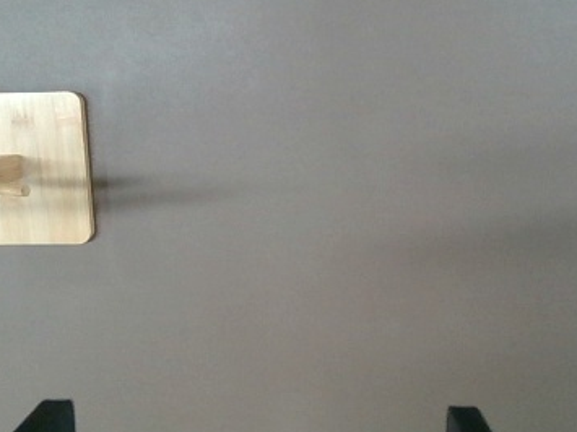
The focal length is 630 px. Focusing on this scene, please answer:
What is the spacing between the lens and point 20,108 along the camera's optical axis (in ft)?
2.12

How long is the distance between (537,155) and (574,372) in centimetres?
24.7

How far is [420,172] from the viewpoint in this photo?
2.135 feet

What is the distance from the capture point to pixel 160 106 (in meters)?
0.65

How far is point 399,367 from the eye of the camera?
0.70 meters

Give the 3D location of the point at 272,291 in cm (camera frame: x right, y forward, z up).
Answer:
(-1.7, 68.3, -8.1)

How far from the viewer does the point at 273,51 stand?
0.63 m

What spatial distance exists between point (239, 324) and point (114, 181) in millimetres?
204

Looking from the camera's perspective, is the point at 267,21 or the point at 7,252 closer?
the point at 267,21

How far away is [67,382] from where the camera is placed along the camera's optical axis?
2.345ft

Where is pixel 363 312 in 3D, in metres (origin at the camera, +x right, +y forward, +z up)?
(0.081, 0.684, -0.104)

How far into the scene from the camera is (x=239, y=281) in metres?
0.68

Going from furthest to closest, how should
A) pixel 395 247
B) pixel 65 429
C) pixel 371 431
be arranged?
pixel 371 431 → pixel 395 247 → pixel 65 429

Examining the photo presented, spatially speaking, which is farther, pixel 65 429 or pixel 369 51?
pixel 369 51

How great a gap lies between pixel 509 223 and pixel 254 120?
28.8 centimetres

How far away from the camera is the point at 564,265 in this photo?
0.66 m

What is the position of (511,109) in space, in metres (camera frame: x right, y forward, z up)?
(0.227, 0.634, 0.109)

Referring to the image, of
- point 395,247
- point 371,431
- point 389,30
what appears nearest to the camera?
point 389,30

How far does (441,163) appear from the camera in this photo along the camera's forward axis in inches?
25.50

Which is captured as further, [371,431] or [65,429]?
[371,431]

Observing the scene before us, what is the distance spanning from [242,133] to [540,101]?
305 mm

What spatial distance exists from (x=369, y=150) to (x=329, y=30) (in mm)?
128

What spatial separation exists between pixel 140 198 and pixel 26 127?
0.447ft
